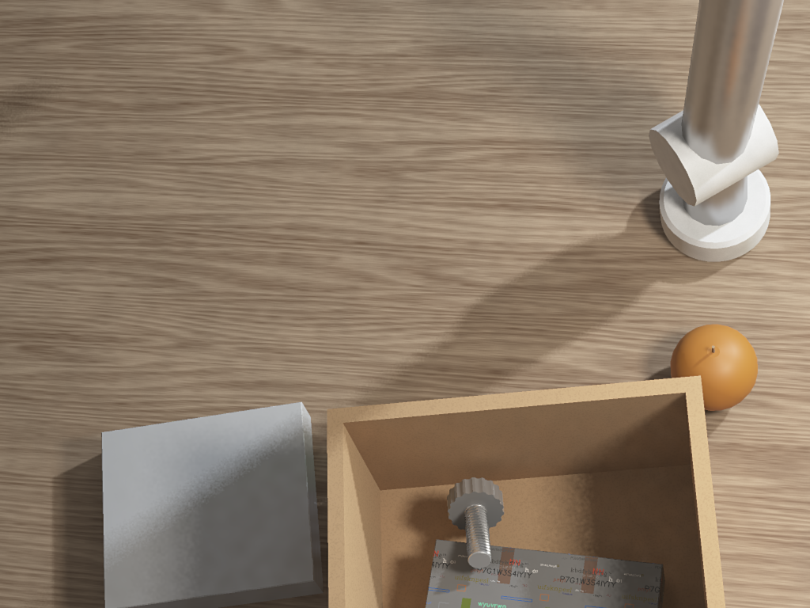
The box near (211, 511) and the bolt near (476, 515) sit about 24 centimetres from each other.
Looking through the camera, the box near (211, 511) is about 156 centimetres away.
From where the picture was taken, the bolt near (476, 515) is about 149 centimetres away.
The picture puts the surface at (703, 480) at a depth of 136 centimetres.
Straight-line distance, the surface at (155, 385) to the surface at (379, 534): 27 centimetres.
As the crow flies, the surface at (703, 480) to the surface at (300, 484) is 38 centimetres.
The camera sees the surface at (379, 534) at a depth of 155 centimetres.
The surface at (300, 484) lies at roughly 156 centimetres from the camera.
